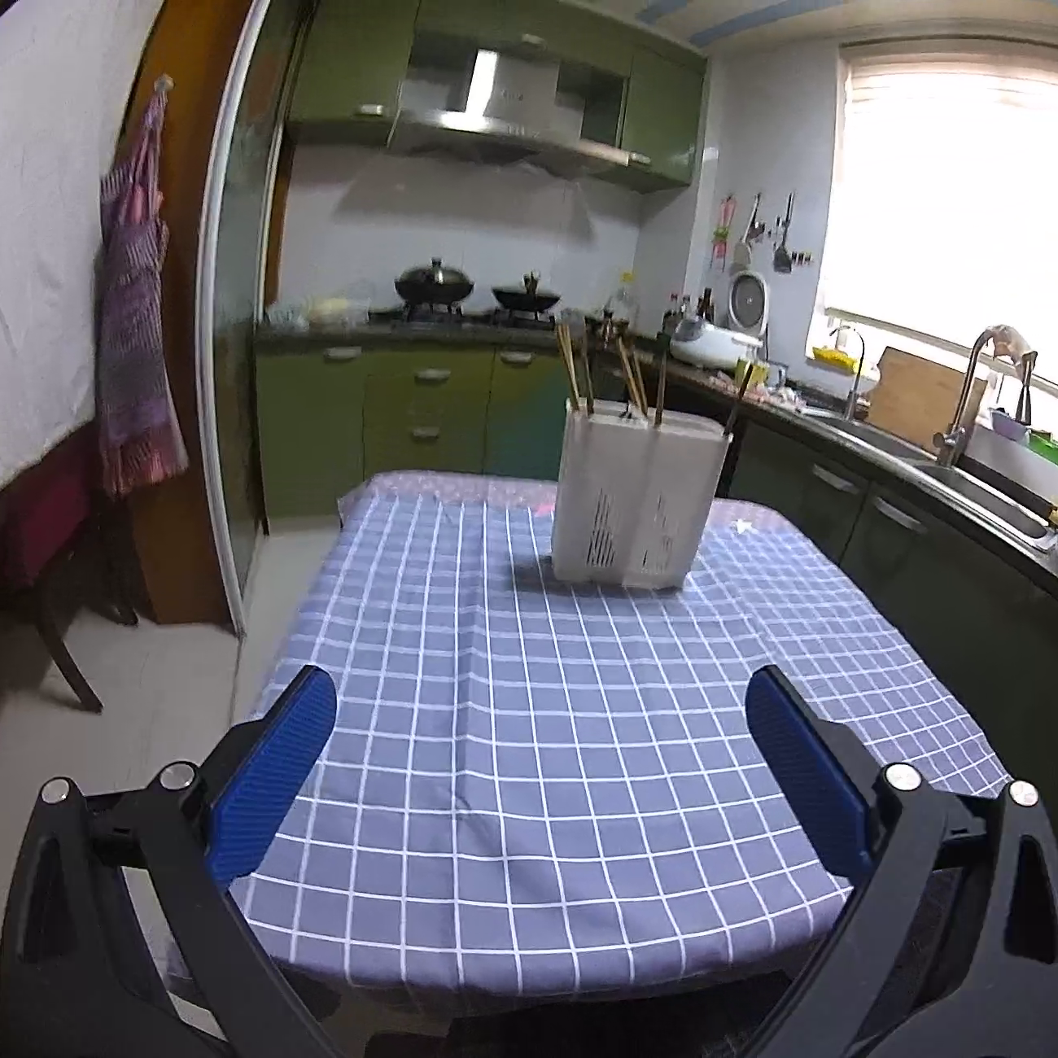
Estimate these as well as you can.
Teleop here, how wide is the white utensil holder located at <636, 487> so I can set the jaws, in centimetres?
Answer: Approximately 14 centimetres.
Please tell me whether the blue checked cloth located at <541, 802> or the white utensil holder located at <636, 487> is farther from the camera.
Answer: Farther: the white utensil holder
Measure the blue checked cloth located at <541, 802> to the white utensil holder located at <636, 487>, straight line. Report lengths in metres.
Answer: Best guess: 0.27 metres.
